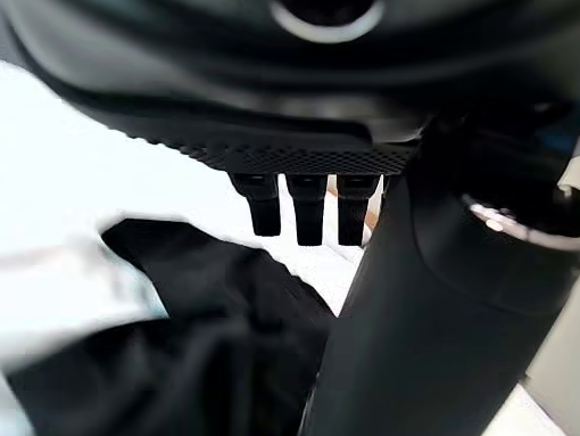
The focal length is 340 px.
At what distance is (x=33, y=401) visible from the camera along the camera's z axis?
0.508ft

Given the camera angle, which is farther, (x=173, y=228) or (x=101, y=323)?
(x=173, y=228)

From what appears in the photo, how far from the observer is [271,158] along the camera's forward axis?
8.7 cm

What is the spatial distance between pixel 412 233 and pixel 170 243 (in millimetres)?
290

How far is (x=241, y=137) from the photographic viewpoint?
74 mm

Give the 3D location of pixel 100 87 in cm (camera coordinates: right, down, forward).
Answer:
(-3.1, -2.1, 6.3)

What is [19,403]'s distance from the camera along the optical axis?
0.492 ft

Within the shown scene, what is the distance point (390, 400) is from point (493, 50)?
61 millimetres

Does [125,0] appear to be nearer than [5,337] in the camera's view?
Yes

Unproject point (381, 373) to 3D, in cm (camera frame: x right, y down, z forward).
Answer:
(1.7, 3.0, 6.2)

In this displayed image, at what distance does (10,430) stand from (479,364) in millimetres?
171

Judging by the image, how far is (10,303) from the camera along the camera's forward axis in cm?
19.3

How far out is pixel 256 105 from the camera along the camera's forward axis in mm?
60

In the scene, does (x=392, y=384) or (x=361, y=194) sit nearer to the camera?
(x=392, y=384)

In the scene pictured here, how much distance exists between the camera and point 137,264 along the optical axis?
0.291 m

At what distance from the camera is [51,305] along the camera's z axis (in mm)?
206

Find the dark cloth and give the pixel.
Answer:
(179,373)
